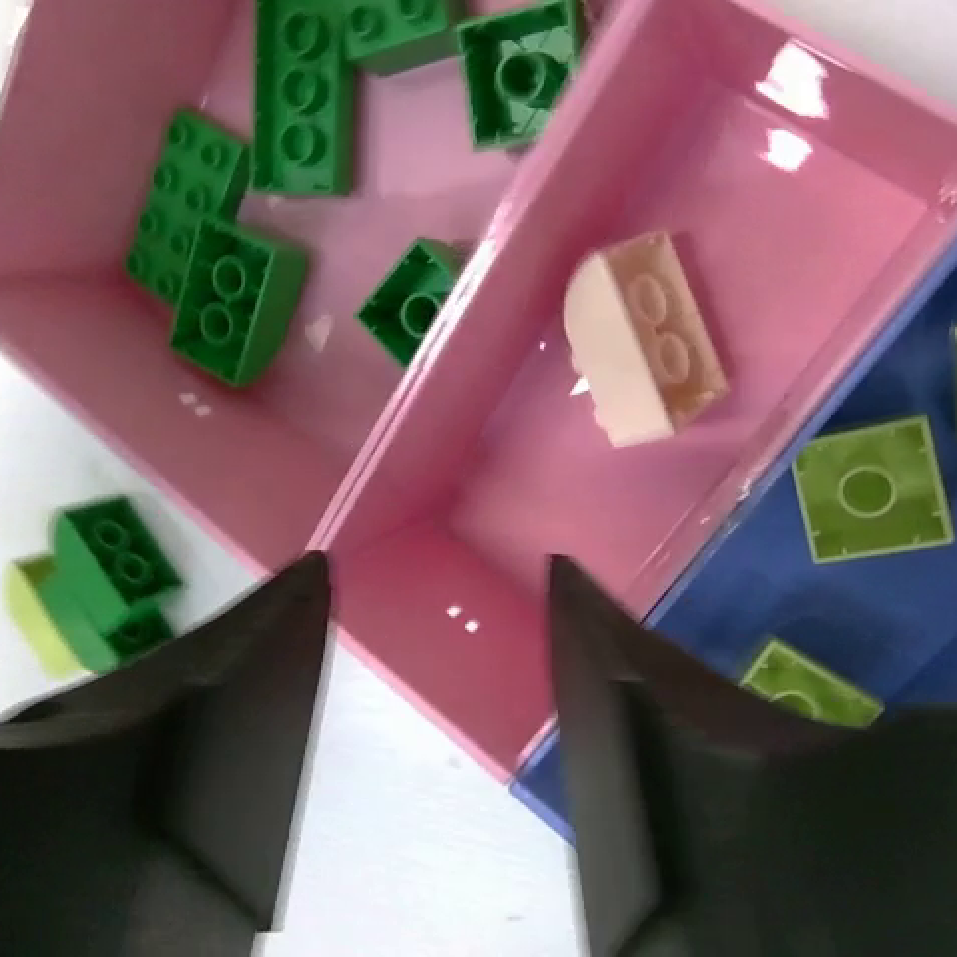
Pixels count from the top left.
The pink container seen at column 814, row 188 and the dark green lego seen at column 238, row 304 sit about 18 centimetres from each other.
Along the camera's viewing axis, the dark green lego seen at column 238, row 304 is 26 centimetres out.
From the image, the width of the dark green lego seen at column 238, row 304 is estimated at 4 centimetres.
